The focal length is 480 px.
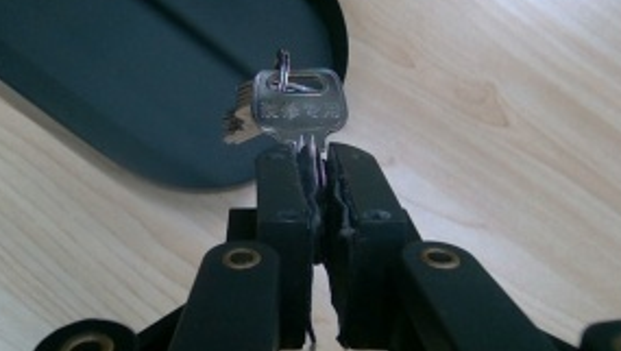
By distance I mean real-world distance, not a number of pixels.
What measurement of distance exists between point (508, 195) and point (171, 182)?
0.195 meters

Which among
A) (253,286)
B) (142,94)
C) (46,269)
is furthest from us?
(142,94)

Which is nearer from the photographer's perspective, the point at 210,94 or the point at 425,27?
the point at 210,94

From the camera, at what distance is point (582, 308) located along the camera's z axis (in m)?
0.284

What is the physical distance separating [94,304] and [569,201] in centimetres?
27.5

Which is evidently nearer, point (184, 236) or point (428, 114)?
point (184, 236)

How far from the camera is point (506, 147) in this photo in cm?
29.2

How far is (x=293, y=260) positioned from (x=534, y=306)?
24.2 cm

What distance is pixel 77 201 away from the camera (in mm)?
244

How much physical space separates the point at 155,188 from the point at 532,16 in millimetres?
258

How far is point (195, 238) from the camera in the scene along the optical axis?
251 mm

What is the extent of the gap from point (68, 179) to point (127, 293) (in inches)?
2.70

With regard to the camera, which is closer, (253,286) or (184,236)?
(253,286)

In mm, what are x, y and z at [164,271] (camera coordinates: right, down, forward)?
(-77, 50, 246)

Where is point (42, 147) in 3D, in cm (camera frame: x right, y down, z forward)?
(-14.5, -1.5, 24.5)

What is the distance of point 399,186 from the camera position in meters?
0.276

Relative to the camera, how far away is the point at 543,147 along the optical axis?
29.7 centimetres

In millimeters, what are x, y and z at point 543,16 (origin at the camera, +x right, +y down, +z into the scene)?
(149, -103, 312)

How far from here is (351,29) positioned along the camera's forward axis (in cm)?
28.7

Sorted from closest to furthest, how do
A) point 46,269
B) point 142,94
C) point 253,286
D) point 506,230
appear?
point 253,286 < point 46,269 < point 142,94 < point 506,230

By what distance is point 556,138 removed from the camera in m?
0.299

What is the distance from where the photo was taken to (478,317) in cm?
6.3
